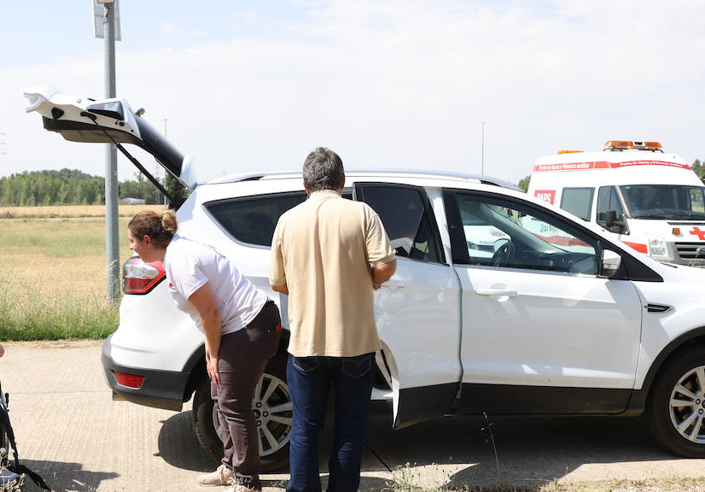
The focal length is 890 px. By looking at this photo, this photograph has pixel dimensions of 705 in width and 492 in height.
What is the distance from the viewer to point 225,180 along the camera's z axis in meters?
5.72

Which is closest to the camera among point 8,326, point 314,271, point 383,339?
point 314,271

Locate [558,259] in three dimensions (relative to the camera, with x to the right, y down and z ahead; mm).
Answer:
(1300, 88, 5727)

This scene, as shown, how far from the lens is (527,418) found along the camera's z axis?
22.9 feet

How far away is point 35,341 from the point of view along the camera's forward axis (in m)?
10.2

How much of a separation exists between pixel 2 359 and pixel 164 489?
4.65 m

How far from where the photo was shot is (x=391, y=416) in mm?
5404

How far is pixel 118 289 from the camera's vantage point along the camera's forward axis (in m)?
11.6

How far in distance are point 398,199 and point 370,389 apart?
1571 millimetres

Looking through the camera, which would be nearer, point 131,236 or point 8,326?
point 131,236

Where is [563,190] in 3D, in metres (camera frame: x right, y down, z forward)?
(3.87, -1.01, 16.70)

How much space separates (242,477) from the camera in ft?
16.0

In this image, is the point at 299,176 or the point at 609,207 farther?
the point at 609,207

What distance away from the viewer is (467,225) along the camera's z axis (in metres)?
5.66

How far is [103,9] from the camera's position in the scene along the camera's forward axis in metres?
11.9

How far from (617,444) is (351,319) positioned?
9.53 feet

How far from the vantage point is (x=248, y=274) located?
5301 mm

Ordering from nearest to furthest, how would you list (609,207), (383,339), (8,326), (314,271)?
(314,271)
(383,339)
(8,326)
(609,207)

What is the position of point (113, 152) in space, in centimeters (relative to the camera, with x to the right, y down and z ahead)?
(-323, -126, 1198)

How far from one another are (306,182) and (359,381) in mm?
1020

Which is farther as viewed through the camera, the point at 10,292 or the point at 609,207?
the point at 609,207

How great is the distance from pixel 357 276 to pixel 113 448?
2632 millimetres

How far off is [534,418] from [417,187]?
2443 mm
